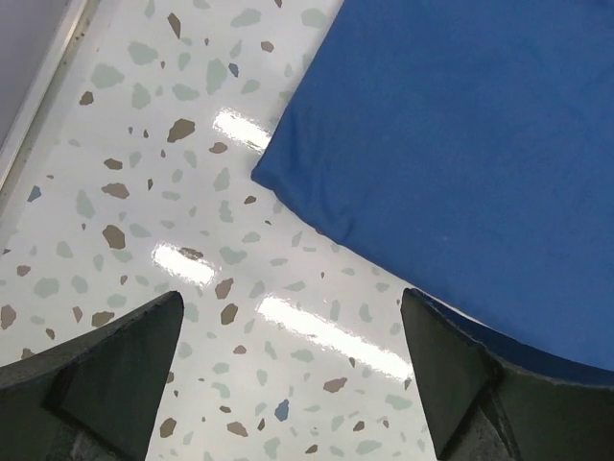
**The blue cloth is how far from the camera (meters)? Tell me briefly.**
Relative to the camera, the blue cloth sits at a depth of 0.313 m.

